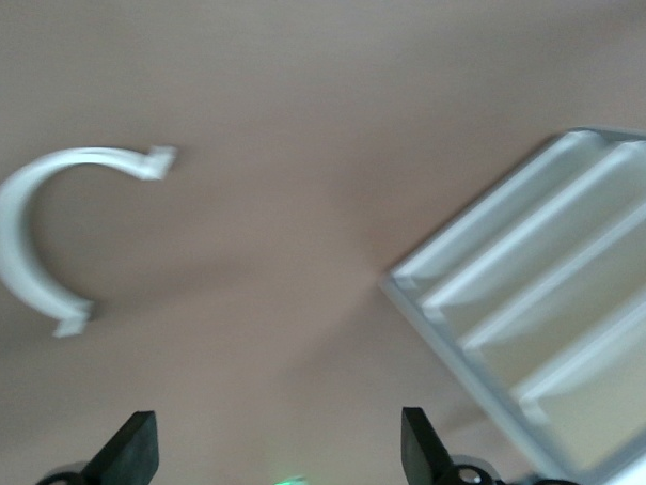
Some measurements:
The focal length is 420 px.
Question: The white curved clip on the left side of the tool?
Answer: Yes

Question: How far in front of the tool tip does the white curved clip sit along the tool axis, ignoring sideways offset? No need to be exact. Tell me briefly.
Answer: 20 centimeters.

